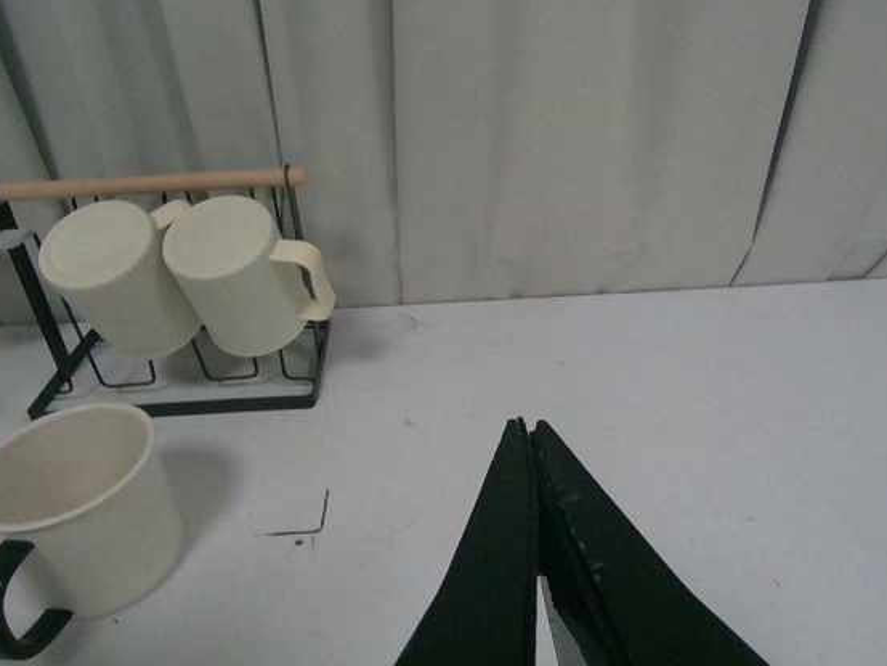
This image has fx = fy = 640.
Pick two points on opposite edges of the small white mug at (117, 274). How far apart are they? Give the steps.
Real size ≈ 11.2 cm
Edge pixels: (111, 200), (125, 354)
Apparent size = √((125 - 111)² + (354 - 200)²) = 155 px
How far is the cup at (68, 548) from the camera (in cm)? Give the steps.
Real size ≈ 11.3 cm
Edge pixels: (32, 424), (88, 616)
Apparent size = √((88 - 32)² + (616 - 424)²) = 200 px
Depth = focal length × real size / apparent size = 640 × 11.3 / 200 = 36.2 cm
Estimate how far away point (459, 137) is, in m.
0.527
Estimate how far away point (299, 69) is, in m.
0.484
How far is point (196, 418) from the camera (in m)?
0.502
